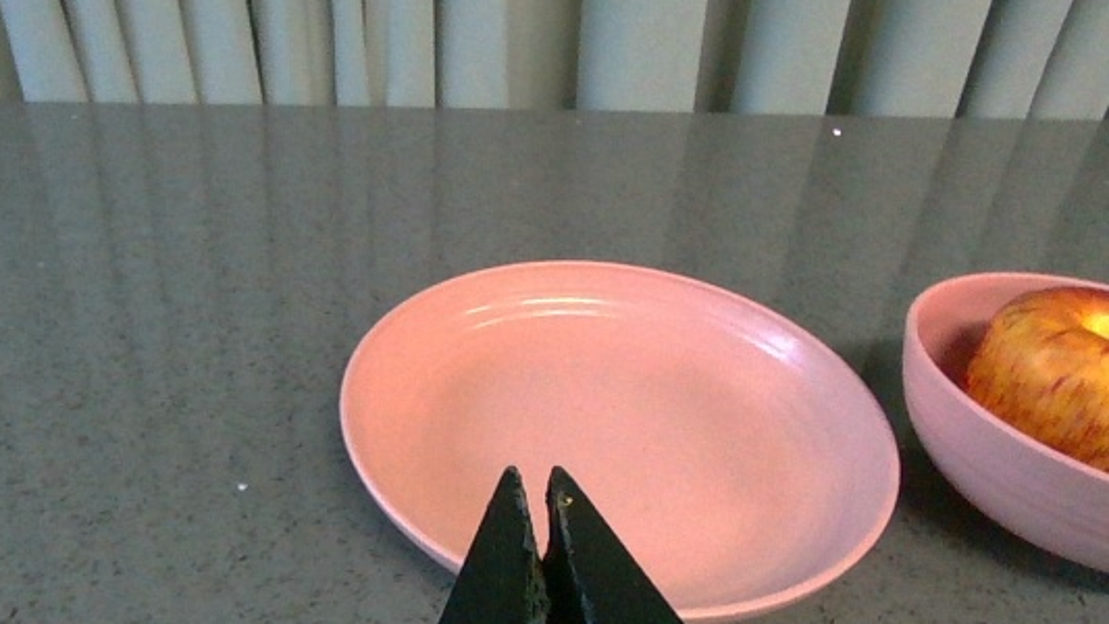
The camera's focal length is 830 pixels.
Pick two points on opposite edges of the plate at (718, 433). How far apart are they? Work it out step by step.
Physical span ≈ 18.7 cm
Opposite edges: (345, 370), (892, 499)
Span in pixels = sqrt((892 - 345)^2 + (499 - 370)^2) = 562 px
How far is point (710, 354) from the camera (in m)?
0.356
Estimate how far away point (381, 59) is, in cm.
64.5
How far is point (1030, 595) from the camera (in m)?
0.262
